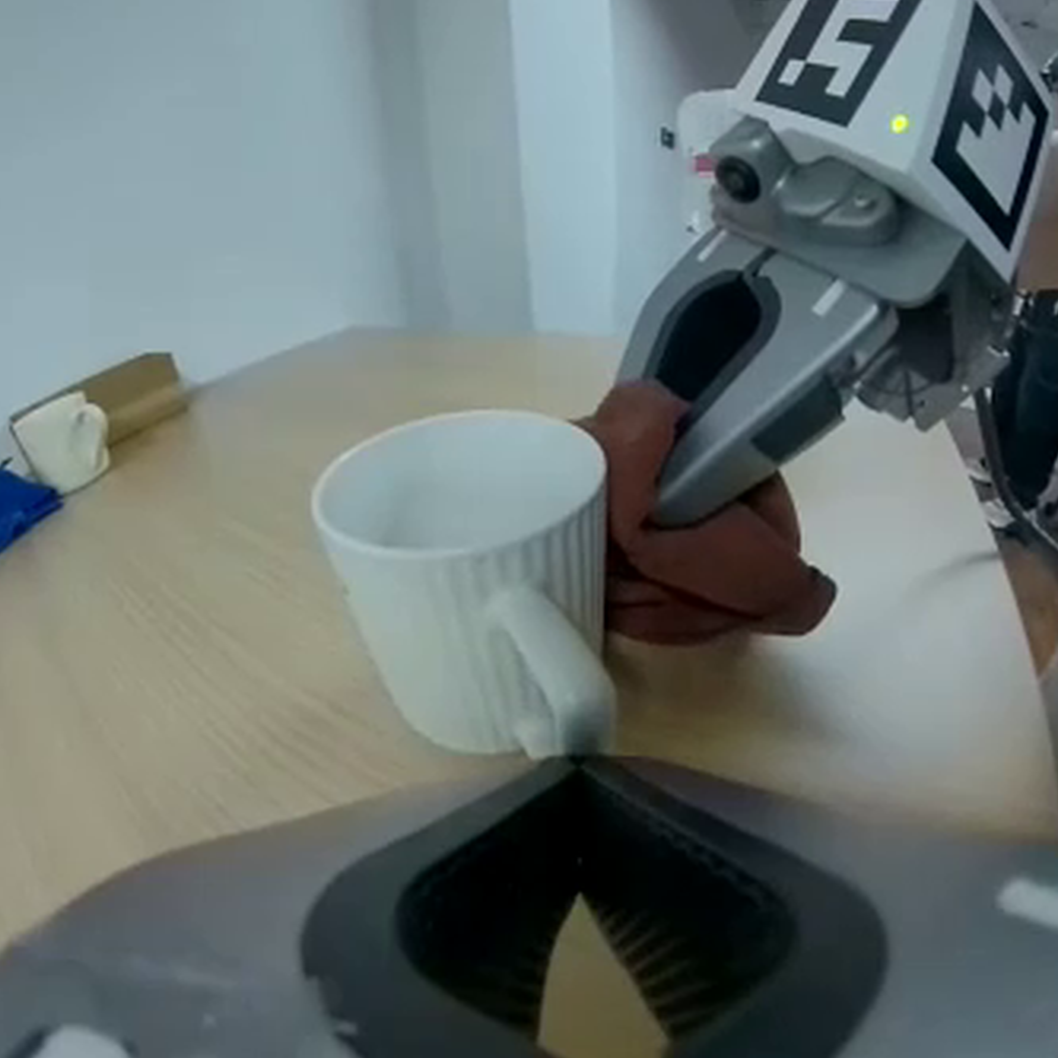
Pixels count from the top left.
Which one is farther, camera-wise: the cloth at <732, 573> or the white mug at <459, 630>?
The cloth.
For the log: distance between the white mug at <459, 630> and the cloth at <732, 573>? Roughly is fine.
Approximately 0.09 meters.
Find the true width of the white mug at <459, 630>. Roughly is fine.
Approximately 0.07 meters.
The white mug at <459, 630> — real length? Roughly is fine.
Approximately 0.12 meters.
